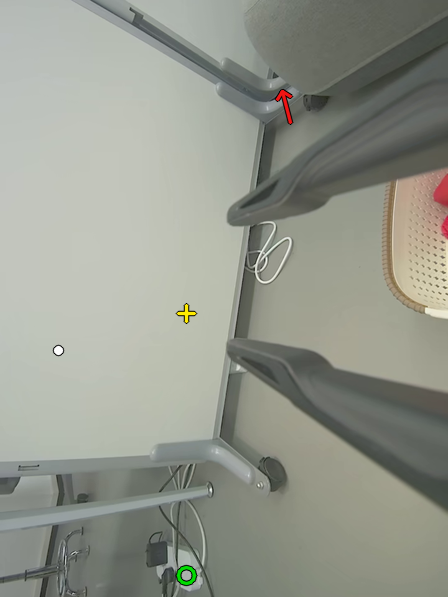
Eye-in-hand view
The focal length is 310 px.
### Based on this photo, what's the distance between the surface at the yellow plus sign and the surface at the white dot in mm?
Approximately 293 millimetres.

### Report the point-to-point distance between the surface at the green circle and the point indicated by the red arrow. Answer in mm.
Looks like 1451 millimetres.

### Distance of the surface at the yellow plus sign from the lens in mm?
Somewhere near 764 millimetres.

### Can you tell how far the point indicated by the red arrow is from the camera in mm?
Depth: 844 millimetres.

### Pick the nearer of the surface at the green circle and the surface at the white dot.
The nearer one is the surface at the white dot.

